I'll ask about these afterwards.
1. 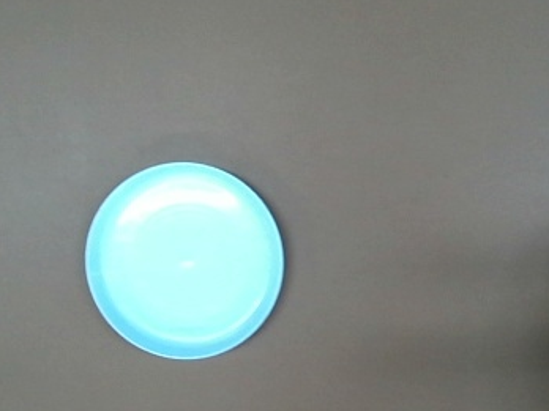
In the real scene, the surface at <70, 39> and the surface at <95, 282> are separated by 23.2 centimeters, point to point.
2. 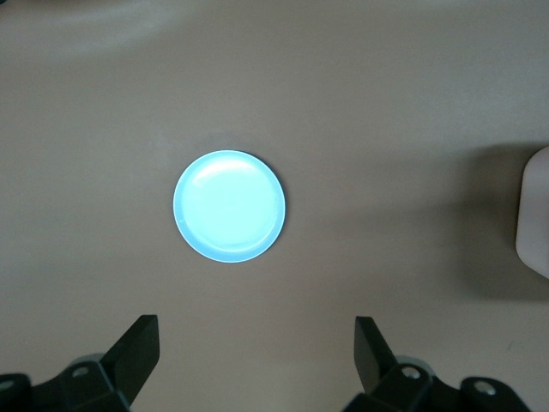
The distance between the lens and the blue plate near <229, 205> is 55.8 centimeters.
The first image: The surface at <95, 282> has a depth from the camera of 58.4 centimeters.
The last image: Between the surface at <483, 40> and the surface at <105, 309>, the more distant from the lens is the surface at <105, 309>.
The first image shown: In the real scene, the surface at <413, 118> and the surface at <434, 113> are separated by 2.0 centimeters, point to point.
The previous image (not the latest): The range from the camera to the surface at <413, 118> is 58.3 centimeters.
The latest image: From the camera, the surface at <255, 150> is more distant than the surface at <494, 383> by 44.8 centimeters.
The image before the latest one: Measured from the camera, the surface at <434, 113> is 58.1 centimeters away.
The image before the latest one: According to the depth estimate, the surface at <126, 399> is 59.6 centimeters from the camera.
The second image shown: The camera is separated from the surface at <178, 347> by 61.4 centimeters.
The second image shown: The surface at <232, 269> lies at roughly 58.0 centimeters from the camera.
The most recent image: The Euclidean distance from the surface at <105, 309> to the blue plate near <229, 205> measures 31.2 centimeters.
